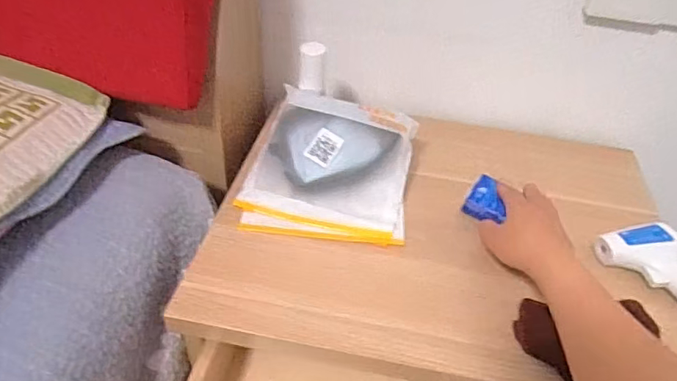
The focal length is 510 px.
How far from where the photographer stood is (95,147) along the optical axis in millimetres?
525

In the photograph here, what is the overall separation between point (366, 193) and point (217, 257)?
0.585ft

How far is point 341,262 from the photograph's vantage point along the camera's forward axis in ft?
1.70

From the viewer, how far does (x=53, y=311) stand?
0.42 metres

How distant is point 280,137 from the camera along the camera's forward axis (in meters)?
0.58

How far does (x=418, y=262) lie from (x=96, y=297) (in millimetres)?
303

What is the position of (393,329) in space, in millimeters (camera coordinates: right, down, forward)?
(51, 129, 471)

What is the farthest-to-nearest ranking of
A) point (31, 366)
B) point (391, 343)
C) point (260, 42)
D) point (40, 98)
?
1. point (260, 42)
2. point (40, 98)
3. point (391, 343)
4. point (31, 366)

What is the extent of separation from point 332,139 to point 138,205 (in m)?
0.22

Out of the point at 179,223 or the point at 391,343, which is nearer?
the point at 391,343

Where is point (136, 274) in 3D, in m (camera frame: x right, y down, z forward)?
(-0.186, 0.079, 0.471)

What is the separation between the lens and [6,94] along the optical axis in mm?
500

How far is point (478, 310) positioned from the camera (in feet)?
1.60

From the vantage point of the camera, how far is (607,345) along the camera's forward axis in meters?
0.33

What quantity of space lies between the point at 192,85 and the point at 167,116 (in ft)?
0.33

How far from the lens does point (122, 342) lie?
0.45 m

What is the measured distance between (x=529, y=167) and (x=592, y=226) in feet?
0.50

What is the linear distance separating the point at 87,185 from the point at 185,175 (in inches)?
3.85

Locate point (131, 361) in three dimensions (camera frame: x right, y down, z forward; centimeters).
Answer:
(-19.0, 15.8, 46.5)

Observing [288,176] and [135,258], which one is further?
[288,176]

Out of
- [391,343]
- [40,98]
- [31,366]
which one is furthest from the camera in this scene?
[40,98]

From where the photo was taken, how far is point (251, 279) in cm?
49.4

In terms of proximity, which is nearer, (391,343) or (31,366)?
(31,366)
